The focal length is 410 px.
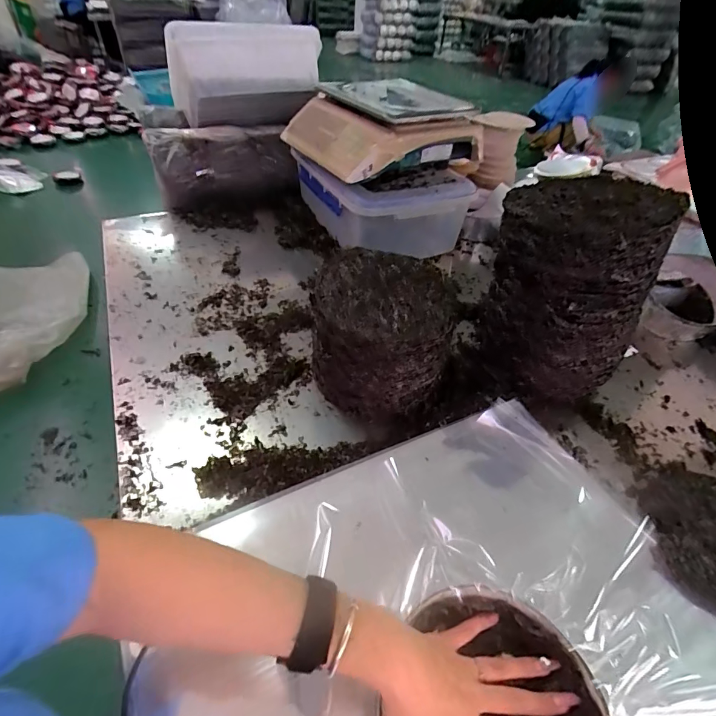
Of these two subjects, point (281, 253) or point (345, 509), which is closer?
point (345, 509)

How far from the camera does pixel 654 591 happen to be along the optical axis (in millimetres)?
444

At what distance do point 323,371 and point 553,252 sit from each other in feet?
1.07

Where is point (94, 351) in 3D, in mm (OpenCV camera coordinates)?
(-991, -26, 1558)

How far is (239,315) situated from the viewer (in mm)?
739

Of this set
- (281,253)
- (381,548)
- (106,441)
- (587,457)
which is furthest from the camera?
(106,441)

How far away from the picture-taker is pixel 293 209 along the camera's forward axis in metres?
0.98

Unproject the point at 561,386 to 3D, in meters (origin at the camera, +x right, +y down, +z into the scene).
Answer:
(0.302, 0.043, 0.612)

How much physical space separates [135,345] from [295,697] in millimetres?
541

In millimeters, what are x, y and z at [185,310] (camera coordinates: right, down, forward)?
(-312, -86, 747)

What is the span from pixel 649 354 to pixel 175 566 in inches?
31.53

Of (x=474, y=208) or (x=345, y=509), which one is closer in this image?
(x=345, y=509)

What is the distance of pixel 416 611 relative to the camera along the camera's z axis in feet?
1.27

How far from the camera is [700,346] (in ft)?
2.52

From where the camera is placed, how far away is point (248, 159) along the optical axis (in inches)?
40.24

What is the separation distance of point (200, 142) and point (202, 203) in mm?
141

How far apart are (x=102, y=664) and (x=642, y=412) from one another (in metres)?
0.74

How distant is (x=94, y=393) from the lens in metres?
1.42

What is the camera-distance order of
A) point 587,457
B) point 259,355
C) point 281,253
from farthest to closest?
point 281,253 → point 259,355 → point 587,457

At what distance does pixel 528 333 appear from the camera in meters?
0.57

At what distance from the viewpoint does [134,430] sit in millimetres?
553

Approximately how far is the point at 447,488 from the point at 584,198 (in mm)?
414
